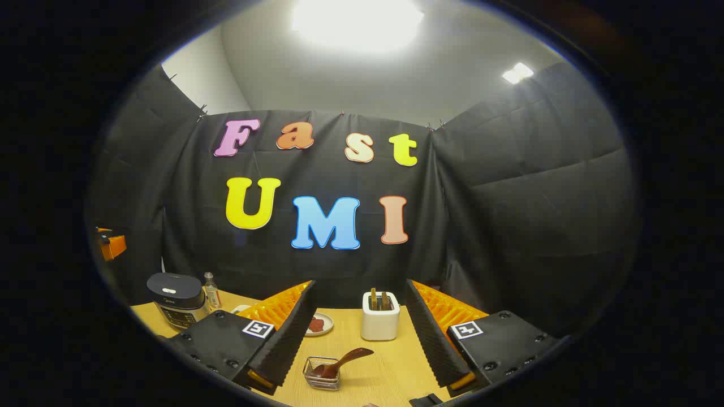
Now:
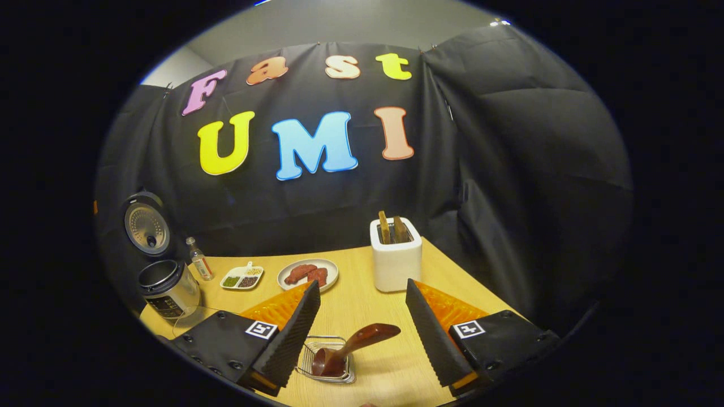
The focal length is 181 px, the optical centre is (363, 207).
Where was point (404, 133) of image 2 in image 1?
[402, 221]
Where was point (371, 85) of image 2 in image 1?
[381, 170]
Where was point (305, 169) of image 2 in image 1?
[316, 243]
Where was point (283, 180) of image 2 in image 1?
[296, 247]
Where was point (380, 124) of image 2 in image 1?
[383, 212]
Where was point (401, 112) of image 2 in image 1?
[402, 201]
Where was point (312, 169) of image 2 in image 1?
[322, 244]
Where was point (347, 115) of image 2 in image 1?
[357, 202]
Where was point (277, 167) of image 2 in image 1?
[293, 236]
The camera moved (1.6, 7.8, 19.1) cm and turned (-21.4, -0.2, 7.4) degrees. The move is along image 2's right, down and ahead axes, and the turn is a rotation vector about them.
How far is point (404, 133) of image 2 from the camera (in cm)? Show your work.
Same point in image 1: (402, 221)
Lens distortion: too large to triangulate
Depth: about 80.3 cm
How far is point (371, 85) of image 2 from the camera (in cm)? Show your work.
Same point in image 1: (381, 170)
Lens distortion: too large to triangulate
Depth: about 72.9 cm
